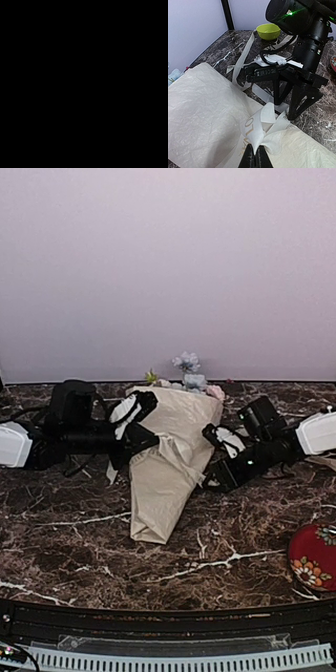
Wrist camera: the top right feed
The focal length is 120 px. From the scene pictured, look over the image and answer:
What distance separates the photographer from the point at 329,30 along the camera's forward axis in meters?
0.176

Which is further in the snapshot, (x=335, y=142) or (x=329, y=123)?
(x=329, y=123)

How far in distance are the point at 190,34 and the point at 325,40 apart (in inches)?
21.20

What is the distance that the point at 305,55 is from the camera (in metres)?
0.186

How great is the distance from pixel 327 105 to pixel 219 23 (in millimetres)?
692

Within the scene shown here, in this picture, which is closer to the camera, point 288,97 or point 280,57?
point 280,57

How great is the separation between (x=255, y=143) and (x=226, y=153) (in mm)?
122

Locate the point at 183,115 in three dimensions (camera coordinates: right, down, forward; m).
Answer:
(-0.107, 0.050, 0.164)

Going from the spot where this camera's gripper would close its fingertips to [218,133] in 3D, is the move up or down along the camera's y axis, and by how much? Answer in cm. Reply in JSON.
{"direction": "down", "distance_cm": 2.4}

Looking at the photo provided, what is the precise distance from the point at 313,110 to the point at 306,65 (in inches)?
5.27

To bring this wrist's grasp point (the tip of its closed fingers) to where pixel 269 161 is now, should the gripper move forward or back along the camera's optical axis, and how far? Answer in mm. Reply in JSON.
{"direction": "back", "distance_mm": 28}

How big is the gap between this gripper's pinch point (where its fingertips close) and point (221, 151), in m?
0.105

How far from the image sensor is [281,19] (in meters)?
0.148

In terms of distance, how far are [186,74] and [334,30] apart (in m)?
0.696

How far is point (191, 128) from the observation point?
161 mm

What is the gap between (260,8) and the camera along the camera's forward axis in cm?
58.6

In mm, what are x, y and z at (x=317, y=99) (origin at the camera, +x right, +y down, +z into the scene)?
(120, 28, 198)

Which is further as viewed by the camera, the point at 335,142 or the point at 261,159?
the point at 335,142

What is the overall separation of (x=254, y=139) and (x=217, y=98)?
14.2 cm

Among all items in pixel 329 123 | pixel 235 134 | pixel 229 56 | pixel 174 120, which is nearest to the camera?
pixel 174 120

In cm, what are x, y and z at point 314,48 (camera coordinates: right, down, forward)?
(10.6, -6.1, 18.0)

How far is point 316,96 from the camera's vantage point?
19.2cm

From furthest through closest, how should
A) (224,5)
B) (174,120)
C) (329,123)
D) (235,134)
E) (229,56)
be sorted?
(224,5), (229,56), (329,123), (235,134), (174,120)

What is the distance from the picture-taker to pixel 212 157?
0.151 m

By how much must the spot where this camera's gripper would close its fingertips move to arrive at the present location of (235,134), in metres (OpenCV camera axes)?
(-0.032, 0.033, 0.103)

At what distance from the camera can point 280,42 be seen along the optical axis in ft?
1.578

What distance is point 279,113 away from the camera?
0.896ft
